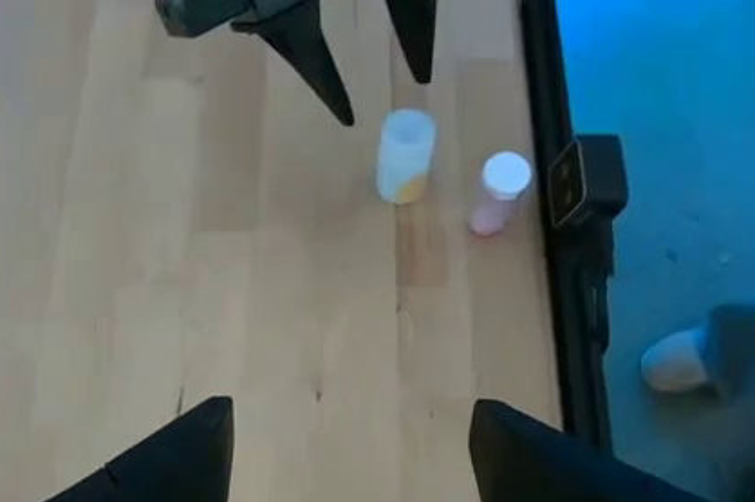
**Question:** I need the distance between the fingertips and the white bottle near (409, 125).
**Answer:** 280mm

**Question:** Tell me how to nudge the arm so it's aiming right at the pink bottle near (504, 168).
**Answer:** right by 105mm; up by 29mm

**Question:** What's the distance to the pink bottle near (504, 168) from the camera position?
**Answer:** 332mm

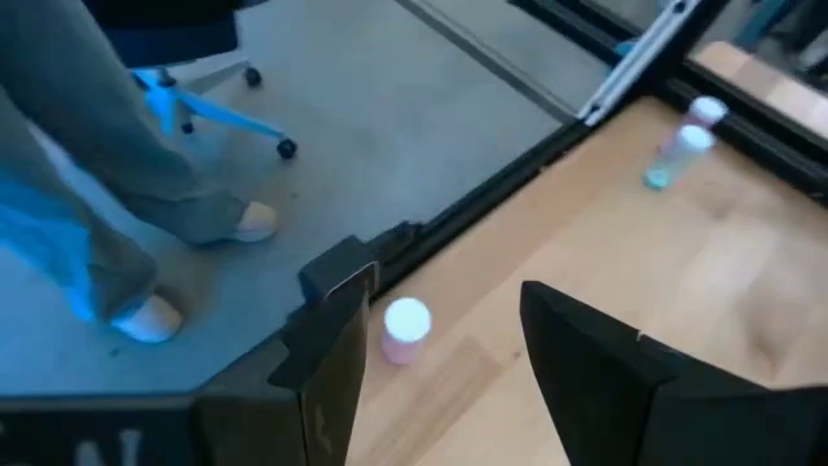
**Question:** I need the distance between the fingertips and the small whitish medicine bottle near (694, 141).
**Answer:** 349mm

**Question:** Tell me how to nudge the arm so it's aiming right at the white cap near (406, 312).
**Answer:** left by 14mm; down by 74mm

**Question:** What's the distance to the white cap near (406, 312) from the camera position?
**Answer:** 245mm

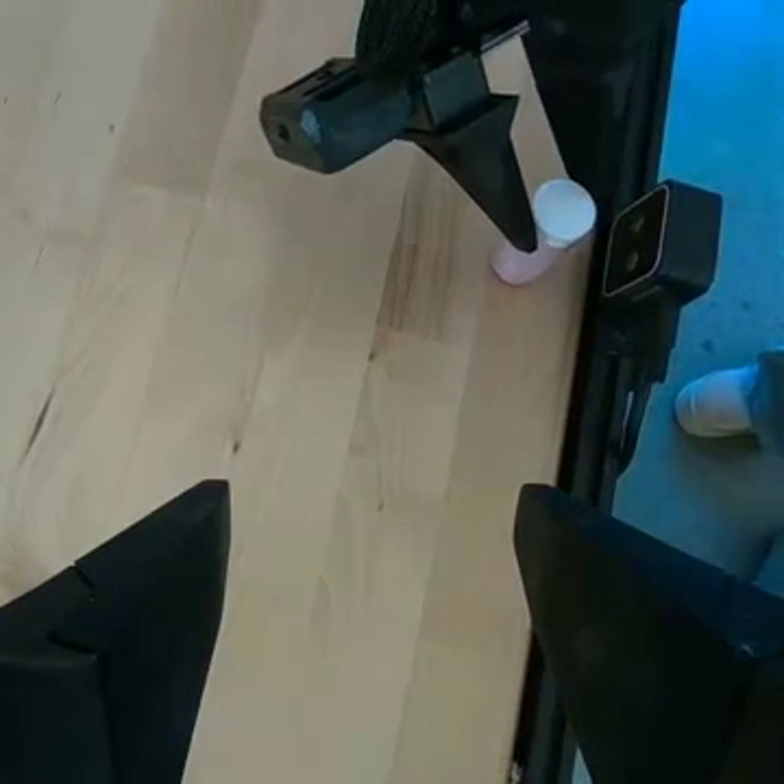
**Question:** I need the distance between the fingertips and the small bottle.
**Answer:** 219mm

